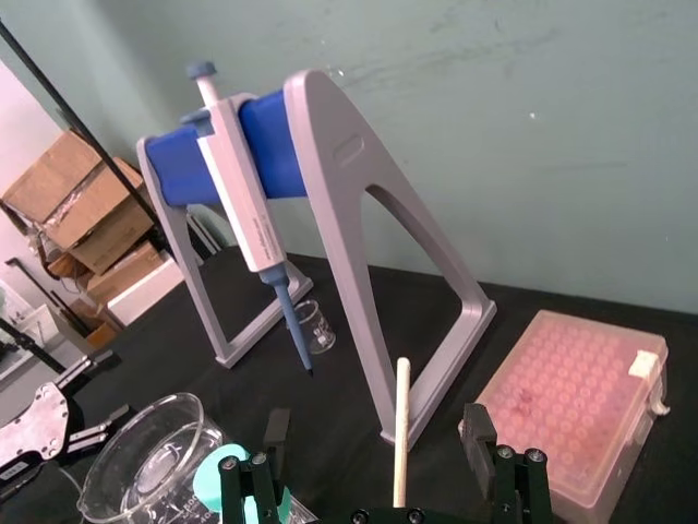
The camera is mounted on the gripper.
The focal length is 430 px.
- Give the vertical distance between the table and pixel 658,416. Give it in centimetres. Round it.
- 0 cm
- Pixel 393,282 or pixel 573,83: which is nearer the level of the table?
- pixel 393,282
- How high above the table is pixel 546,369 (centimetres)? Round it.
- 5 cm
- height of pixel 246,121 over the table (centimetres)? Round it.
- 26 cm
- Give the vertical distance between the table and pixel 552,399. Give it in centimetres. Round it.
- 5 cm
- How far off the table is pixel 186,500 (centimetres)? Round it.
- 9 cm
